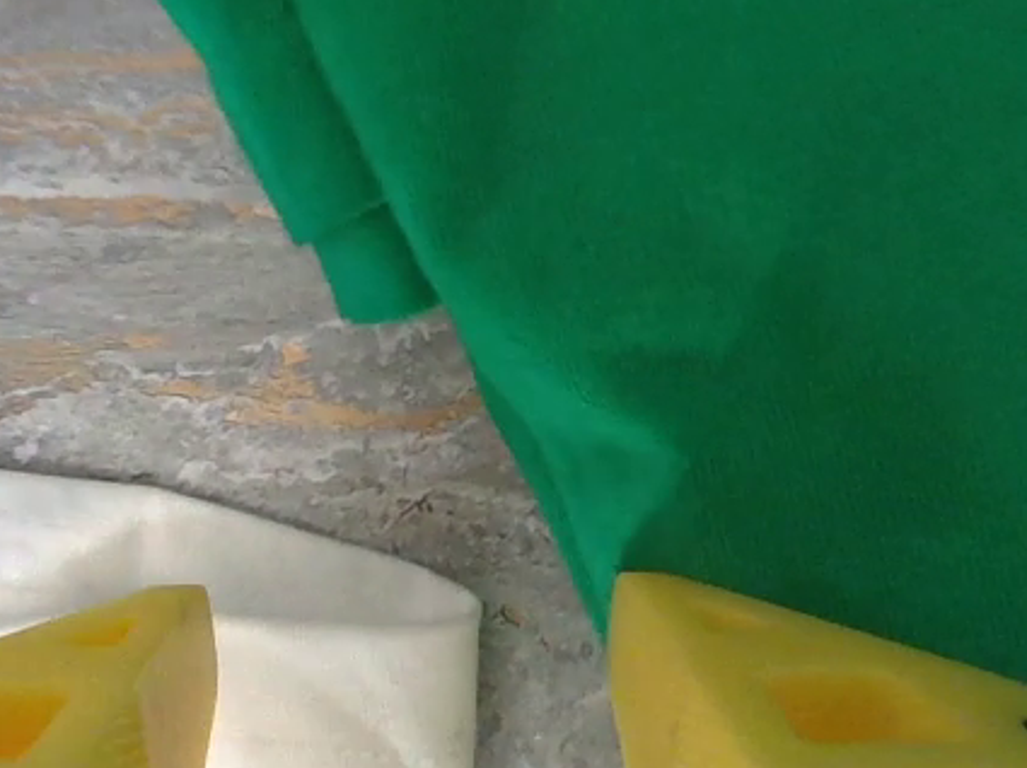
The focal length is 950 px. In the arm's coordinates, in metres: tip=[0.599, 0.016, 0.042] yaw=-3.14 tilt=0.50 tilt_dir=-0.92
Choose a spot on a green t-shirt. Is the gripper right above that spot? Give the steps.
Green t-shirt: at (714, 49)
Going straight down, the gripper lands at: (461, 558)
Gap right in the picture ≈ 0.028 m
Gap up in the picture ≈ 0.053 m
Picture right, in the arm's axes = (cos(yaw), sin(yaw)) = (cos(-3.14), sin(-3.14)) = (-1.000, -0.002)
Picture up, in the arm's axes = (-sin(yaw), cos(yaw)) = (0.002, -1.000)
Move = gap right × picture right + gap up × picture up = 0.028 × (-1.000, -0.002) + 0.053 × (0.002, -1.000) = (-0.028, -0.053) m
Goal = tip + move = (0.599, 0.016) + (-0.028, -0.053) = (0.571, -0.037) m
Length of the move = √((-0.028)² + (-0.053)²) = 0.060 m
Lined up (within 0.02 m)? 0.060 ≥ 0.02, so no
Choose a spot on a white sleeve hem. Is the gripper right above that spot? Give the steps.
White sleeve hem: at (339, 687)
Going straight down, the gripper lands at: (461, 558)
Gap right in the picture ≈ -0.015 m
Gap up in the picture ≈ -0.017 m
Picture right, in the arm's axes = (cos(yaw), sin(yaw)) = (cos(-3.14), sin(-3.14)) = (-1.000, -0.002)
Picture up, in the arm's axes = (-sin(yaw), cos(yaw)) = (0.002, -1.000)
Move = gap right × picture right + gap up × picture up = -0.015 × (-1.000, -0.002) + (-0.017) × (0.002, -1.000) = (0.015, 0.017) m
Goal = tip + move = (0.599, 0.016) + (0.015, 0.017) = (0.614, 0.033) m
Length of the move = √(0.015² + 0.017²) = 0.023 m
Lined up (within 0.02 m)? 0.023 ≥ 0.02, so no
